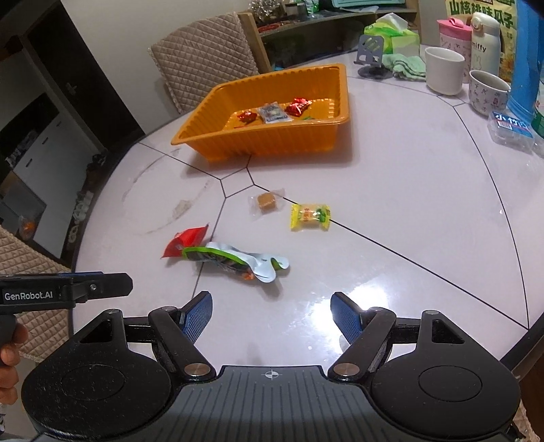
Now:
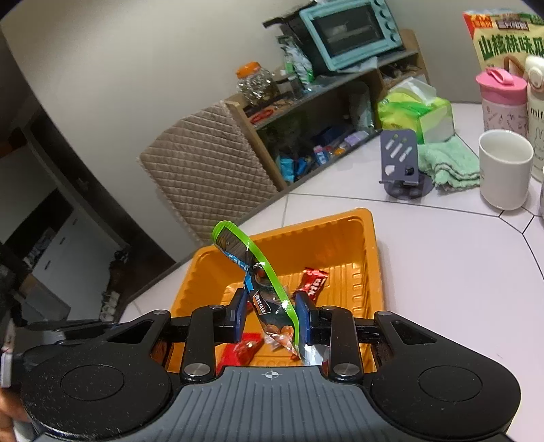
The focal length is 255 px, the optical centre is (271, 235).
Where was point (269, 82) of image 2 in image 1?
[278, 5]
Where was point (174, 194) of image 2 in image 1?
[175, 82]
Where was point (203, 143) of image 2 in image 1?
[210, 43]
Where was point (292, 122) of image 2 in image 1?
[290, 42]
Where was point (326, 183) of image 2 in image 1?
hidden
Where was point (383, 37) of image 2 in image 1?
out of view
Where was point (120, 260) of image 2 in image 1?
[97, 163]
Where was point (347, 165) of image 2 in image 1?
[333, 60]
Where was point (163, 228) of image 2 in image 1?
[153, 119]
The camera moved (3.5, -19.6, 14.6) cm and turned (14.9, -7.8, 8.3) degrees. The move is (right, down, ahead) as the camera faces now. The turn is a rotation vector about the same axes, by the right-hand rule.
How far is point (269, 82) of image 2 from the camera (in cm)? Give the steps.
Same point in image 1: (278, 5)
Lens distortion: too large to triangulate
Depth ≈ 91.5 cm
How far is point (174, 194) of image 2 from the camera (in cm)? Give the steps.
Same point in image 1: (175, 82)
Lens distortion: too large to triangulate
Depth ≈ 101.9 cm
